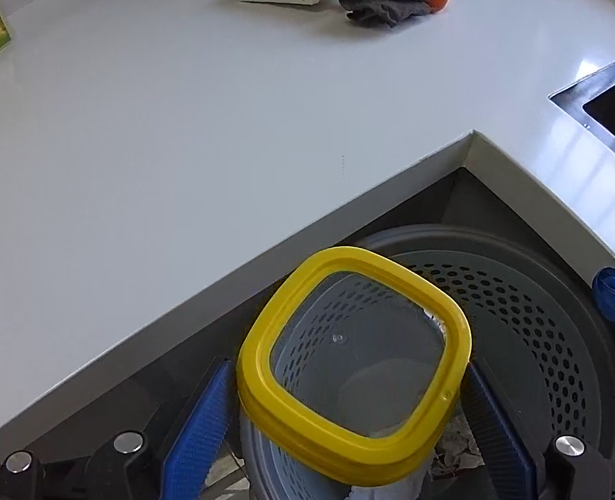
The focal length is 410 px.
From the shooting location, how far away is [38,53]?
1.242 feet

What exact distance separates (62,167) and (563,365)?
0.420 metres

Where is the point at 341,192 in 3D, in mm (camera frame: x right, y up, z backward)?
(19, 32, -226)

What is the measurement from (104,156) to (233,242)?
13.1 cm

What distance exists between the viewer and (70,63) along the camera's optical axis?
1.135ft

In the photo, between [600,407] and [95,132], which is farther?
[95,132]

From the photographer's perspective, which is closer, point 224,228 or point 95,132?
point 224,228

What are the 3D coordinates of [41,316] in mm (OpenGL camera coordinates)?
(-154, -37, -194)

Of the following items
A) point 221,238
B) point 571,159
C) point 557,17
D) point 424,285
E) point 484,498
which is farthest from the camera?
point 557,17

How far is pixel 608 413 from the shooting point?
20.8 cm

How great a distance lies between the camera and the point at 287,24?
1.115ft

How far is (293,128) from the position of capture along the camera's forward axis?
0.841 ft

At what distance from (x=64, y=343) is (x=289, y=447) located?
0.496 ft

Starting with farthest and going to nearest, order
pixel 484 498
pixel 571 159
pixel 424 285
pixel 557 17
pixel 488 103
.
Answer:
pixel 557 17
pixel 484 498
pixel 488 103
pixel 571 159
pixel 424 285

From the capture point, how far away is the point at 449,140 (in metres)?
0.245

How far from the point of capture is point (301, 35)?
1.065 ft

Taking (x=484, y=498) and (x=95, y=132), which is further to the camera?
(x=484, y=498)

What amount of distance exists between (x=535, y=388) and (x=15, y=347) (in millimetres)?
408

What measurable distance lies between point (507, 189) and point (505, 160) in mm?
22

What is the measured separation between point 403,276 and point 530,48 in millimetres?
340

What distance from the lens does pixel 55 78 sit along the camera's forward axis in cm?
33.2

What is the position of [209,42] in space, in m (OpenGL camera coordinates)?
(-0.093, 0.189, -0.329)

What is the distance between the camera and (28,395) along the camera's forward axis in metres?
0.170
